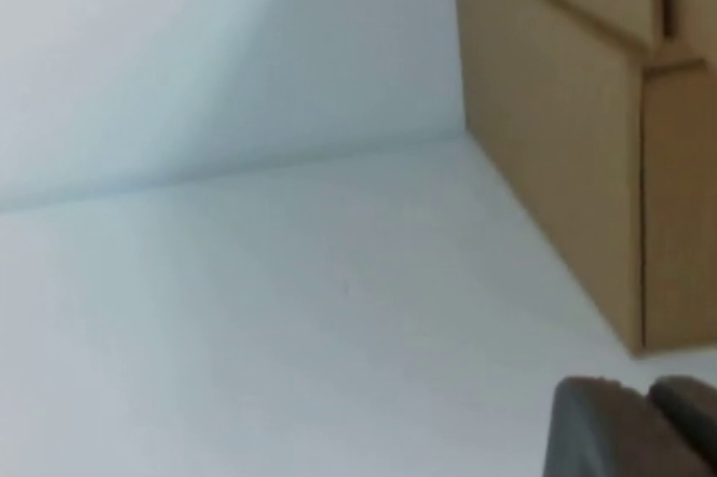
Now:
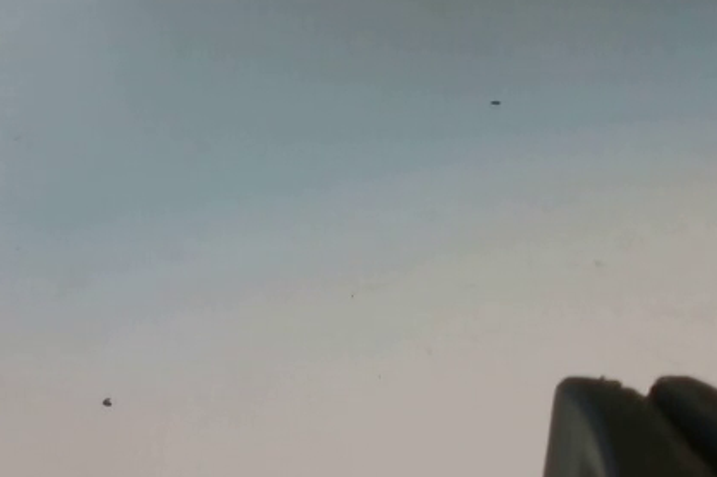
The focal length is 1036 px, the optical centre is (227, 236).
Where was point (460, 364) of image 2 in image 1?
out of view
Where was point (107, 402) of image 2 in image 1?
out of view
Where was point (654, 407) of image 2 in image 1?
on the gripper
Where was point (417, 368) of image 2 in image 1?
out of view
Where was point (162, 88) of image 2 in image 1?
out of view
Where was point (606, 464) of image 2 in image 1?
on the gripper
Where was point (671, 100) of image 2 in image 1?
out of view
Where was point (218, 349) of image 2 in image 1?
out of view
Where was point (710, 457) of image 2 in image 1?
on the gripper
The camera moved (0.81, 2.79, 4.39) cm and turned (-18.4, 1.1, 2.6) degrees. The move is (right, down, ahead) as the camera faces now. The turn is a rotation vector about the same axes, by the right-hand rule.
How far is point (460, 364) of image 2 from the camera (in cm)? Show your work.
Match in image 1: out of view, so can't triangulate
Depth by eye ≈ 27.6 cm
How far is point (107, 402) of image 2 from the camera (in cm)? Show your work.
Match in image 1: out of view, so can't triangulate
Depth by eye ≈ 28.9 cm
